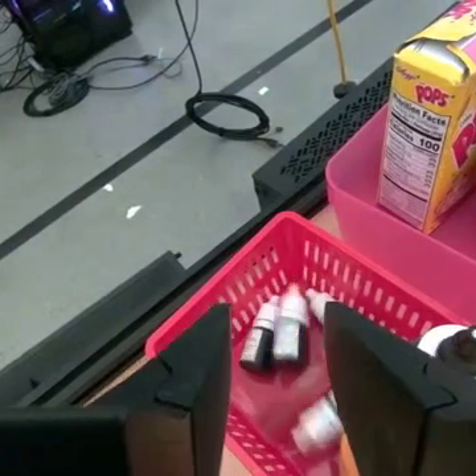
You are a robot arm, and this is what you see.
Input: In the tool frame, where vertically is the yellow box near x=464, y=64 compared with the gripper's line of pointing? Report lengths in millimeters. Roughly is fine. Tell me briefly.
Output: About 65 millimetres up.
Input: Along the line the hand is pointing, how far ahead of the fingertips does the yellow box lie? Report lengths in millimeters. Roughly is fine. Tell me briefly.
Output: Roughly 107 millimetres ahead of the tips.
Input: Lateral offset, tool tip to the yellow box? Report lengths in millimeters. Roughly is fine. Tell me briefly.
Output: Maybe 91 millimetres to the right.
